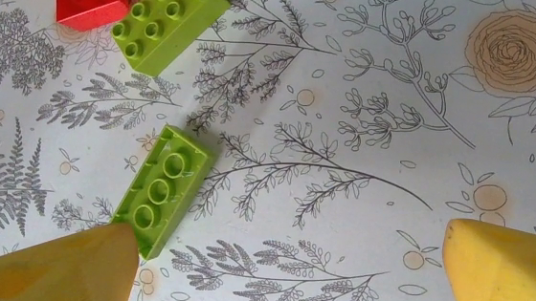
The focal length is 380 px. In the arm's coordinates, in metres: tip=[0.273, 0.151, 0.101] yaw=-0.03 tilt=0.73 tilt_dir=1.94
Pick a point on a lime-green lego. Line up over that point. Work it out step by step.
Lime-green lego: pixel (184, 4)
Spot straight below the gripper: (351, 212)
Gap right in the picture: about -0.078 m
Gap up in the picture: about 0.110 m
Picture right, in the arm's axes = (cos(yaw), sin(yaw)) = (cos(-0.03), sin(-0.03)) = (1.000, -0.030)
Picture up, in the arm's axes = (-sin(yaw), cos(yaw)) = (0.030, 1.000)
Move = gap right * picture right + gap up * picture up = -0.078 * (1.000, -0.030) + 0.110 * (0.030, 1.000) = (-0.075, 0.112) m
New position = tip + move = (0.273, 0.151) + (-0.075, 0.112) = (0.198, 0.263) m
Distance to move = sqrt((-0.075)^2 + 0.112^2) = 0.135 m
Lined up before the move (within 0.02 m)? 0.135 >= 0.02, so no
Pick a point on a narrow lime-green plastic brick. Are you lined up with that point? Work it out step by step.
Narrow lime-green plastic brick: pixel (154, 204)
Spot straight below the gripper: (351, 212)
Gap right in the picture: about -0.101 m
Gap up in the picture: about 0.004 m
Picture right, in the arm's axes = (cos(yaw), sin(yaw)) = (cos(-0.03), sin(-0.03)) = (1.000, -0.030)
Picture up, in the arm's axes = (-sin(yaw), cos(yaw)) = (0.030, 1.000)
Move = gap right * picture right + gap up * picture up = -0.101 * (1.000, -0.030) + 0.004 * (0.030, 1.000) = (-0.101, 0.007) m
New position = tip + move = (0.273, 0.151) + (-0.101, 0.007) = (0.172, 0.158) m
Distance to move = sqrt((-0.101)^2 + 0.007^2) = 0.101 m
Lined up (within 0.02 m)? 0.101 >= 0.02, so no
